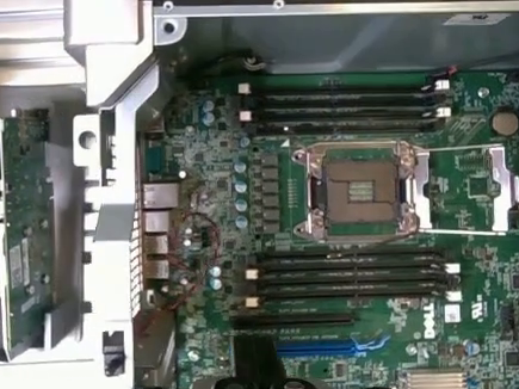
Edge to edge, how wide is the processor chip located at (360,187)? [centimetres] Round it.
5cm
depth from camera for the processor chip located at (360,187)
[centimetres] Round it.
36cm
